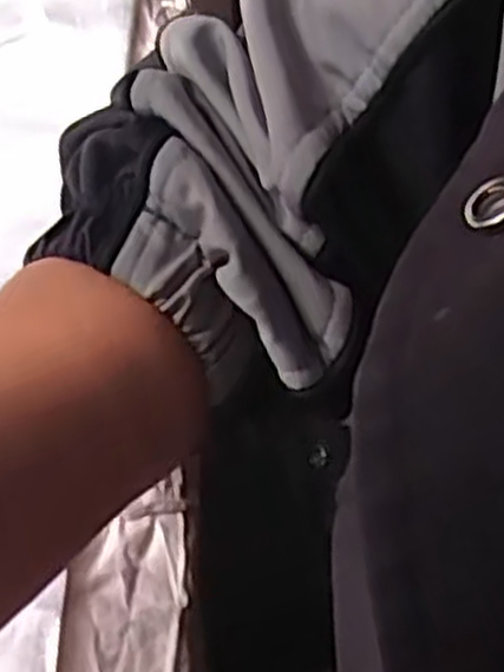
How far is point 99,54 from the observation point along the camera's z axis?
50.8cm

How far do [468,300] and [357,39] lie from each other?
116 mm

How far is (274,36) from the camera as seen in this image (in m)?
0.254

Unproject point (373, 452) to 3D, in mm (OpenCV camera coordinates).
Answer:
(18, 17, 149)

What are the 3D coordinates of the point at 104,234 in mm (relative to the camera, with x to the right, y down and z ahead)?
(-42, -29, 260)

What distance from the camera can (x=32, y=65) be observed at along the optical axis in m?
0.495

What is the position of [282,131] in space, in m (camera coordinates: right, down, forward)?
(0.009, -0.055, 0.244)

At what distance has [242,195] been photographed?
25.9cm

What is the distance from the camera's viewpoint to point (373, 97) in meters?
0.249

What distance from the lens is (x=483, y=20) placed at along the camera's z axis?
218 millimetres

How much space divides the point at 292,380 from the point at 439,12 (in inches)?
4.37

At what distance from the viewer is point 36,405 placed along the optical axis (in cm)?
22.5

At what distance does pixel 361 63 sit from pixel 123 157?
0.245 ft

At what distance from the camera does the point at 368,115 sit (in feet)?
0.830

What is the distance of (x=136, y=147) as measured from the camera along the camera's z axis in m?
0.260

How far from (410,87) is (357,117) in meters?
0.023
